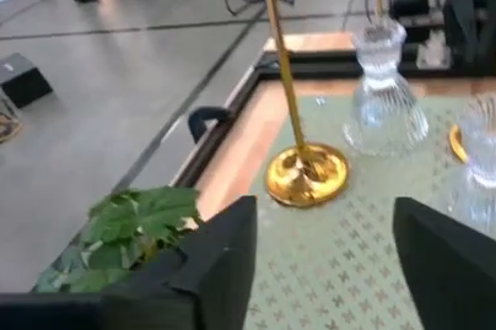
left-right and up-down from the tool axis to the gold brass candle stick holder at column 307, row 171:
0.2 cm right, 6.5 cm down.
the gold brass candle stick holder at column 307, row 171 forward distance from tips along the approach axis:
17.7 cm.
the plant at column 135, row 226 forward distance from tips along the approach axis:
21.5 cm.
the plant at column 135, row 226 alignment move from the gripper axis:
15.1 cm left, 13.7 cm down.
